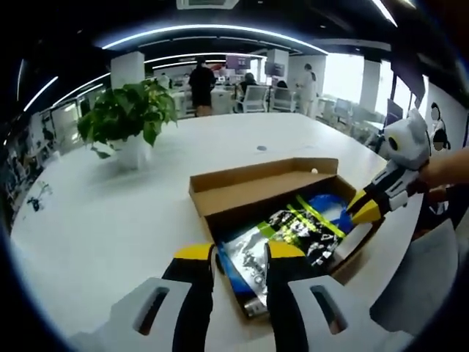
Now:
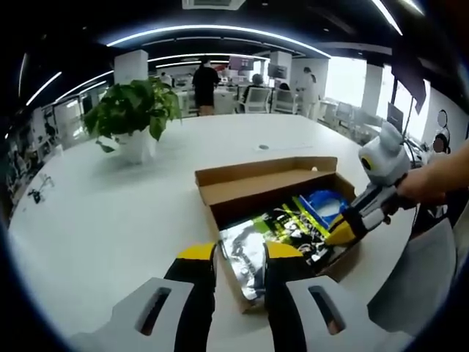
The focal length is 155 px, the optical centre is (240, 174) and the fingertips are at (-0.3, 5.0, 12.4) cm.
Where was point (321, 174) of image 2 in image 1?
[321, 178]
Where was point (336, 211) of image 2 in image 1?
[338, 216]
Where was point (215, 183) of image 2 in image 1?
[211, 189]
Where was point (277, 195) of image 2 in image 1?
[275, 201]
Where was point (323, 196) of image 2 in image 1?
[324, 201]
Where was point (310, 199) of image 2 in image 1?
[310, 204]
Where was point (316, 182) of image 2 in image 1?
[316, 186]
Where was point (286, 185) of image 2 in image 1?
[284, 192]
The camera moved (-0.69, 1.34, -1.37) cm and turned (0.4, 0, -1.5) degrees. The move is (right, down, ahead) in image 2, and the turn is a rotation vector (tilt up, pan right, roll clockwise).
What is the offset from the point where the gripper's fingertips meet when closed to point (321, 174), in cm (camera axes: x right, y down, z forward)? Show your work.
Match in image 1: (321, 178)
Lens distortion: small
Without the rotation = (321, 178) rotated by (-0.4, 0, 1.5) degrees = (321, 181)
Shift in y = 181 - 174 = 7 px, too small to triangulate
Estimated depth ≈ 31.0 cm
Right of the camera ≈ 17.9 cm
Down from the camera ≈ 0.0 cm
Offset = (right, down, depth) - fingertips = (17.9, 0.0, 31.0) - (-0.3, 5.0, 12.4) = (18.2, -5.0, 18.6) cm
Would the fingertips close on that exact spot? no
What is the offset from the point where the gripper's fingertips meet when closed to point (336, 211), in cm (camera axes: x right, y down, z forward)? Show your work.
Match in image 1: (338, 216)
Lens distortion: too large to triangulate
Estimated depth ≈ 26.6 cm
Right of the camera ≈ 19.6 cm
Down from the camera ≈ 7.5 cm
Offset = (right, down, depth) - fingertips = (19.6, 7.5, 26.6) - (-0.3, 5.0, 12.4) = (19.9, 2.5, 14.2) cm
Would the fingertips close on that exact spot? no
